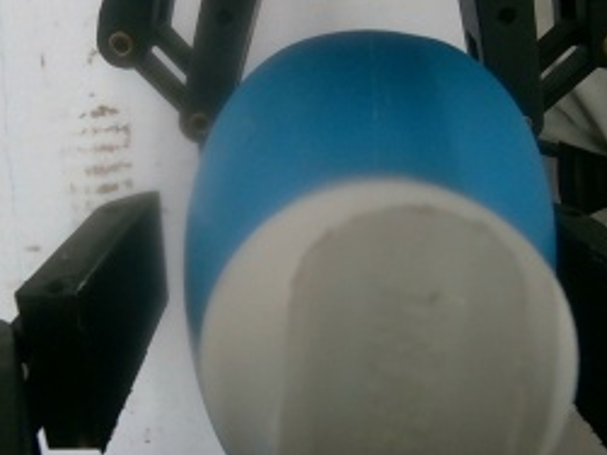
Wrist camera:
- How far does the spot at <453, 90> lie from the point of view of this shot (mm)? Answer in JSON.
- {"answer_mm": 72}
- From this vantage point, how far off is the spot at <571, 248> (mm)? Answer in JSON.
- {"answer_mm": 85}
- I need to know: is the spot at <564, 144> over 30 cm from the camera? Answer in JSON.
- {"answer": true}
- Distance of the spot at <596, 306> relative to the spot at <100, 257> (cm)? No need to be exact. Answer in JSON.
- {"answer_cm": 8}
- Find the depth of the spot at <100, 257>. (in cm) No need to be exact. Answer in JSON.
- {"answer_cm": 8}
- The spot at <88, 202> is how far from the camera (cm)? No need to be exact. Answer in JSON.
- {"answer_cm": 31}
